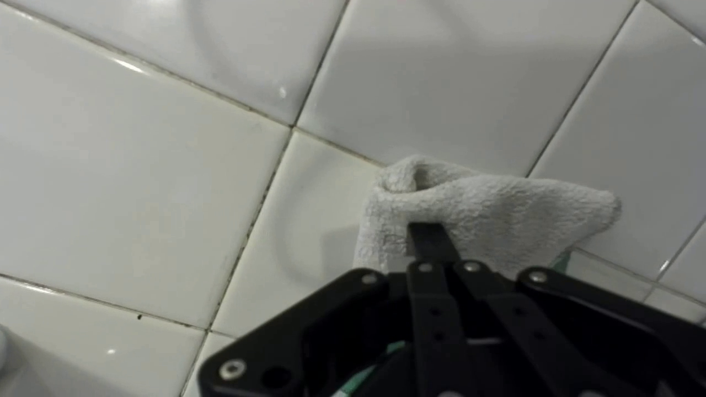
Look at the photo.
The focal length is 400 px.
In camera coordinates, the folded white cloth at column 497, row 214 has a depth of seventeen centimetres.
In camera coordinates, the spot at pixel column 132, row 370 has a depth of twenty centimetres.
In camera coordinates, the spot at pixel column 414, row 68 has a depth of seventeen centimetres.
In camera coordinates, the spot at pixel column 10, row 240 has a depth of seventeen centimetres.
In camera coordinates, the spot at pixel column 291, row 348 has a depth of nine centimetres.
In camera coordinates, the spot at pixel column 316, row 85 has a depth of seventeen centimetres.
